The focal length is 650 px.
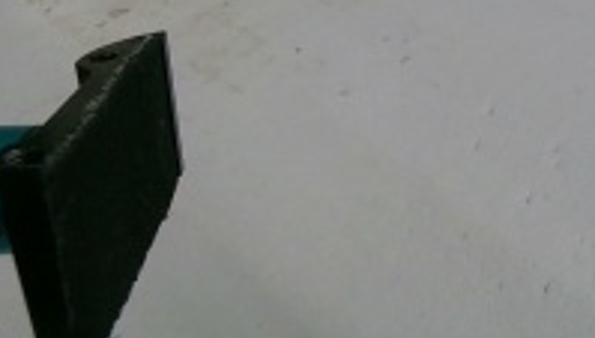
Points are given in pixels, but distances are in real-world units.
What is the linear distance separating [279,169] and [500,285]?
0.268 feet

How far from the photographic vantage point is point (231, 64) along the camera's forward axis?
0.859ft

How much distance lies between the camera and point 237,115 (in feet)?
0.797

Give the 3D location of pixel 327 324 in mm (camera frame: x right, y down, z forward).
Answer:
(9, 43, 188)

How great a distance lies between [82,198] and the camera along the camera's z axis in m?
0.083

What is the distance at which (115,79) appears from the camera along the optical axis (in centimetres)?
9.5

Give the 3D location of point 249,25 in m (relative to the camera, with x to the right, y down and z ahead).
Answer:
(-0.020, -0.062, 0.278)

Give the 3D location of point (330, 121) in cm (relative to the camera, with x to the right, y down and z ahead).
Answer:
(1.3, -1.8, 23.9)

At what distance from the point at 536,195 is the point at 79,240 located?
0.169 m

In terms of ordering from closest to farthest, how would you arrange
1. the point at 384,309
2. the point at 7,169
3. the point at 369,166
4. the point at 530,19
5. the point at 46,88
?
1. the point at 7,169
2. the point at 384,309
3. the point at 369,166
4. the point at 46,88
5. the point at 530,19

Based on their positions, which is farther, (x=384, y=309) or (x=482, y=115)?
(x=482, y=115)

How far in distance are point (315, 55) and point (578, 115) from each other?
0.348 feet

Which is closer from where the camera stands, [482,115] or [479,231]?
[479,231]

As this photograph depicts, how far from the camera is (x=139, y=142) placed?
10.1cm

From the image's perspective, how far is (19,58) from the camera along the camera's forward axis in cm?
26.8

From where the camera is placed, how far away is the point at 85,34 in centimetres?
27.6

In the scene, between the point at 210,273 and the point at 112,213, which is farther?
the point at 210,273

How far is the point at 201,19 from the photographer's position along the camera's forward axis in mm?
282

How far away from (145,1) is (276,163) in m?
0.115

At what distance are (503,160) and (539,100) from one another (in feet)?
0.120

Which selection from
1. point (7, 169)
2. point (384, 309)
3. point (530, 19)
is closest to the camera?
point (7, 169)

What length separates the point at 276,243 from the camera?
206 millimetres

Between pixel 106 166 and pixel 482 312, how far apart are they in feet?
0.434
